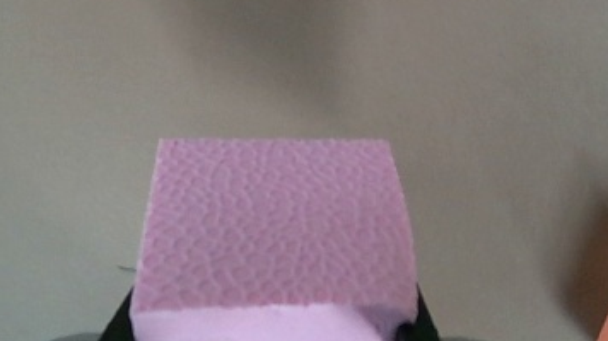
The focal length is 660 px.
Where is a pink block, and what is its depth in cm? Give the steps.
Pixel: (274, 295)
Edges: (132, 309), (415, 309)
Span in pixels = 415 − 132 = 283 px
Physical span ≈ 5.3 cm
Depth = focal length × physical span ÷ span in pixels = 660 × 5.3 ÷ 283 = 12.4 cm
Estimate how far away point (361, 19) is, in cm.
24.1
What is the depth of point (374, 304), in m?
0.125
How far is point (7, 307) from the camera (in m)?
0.393
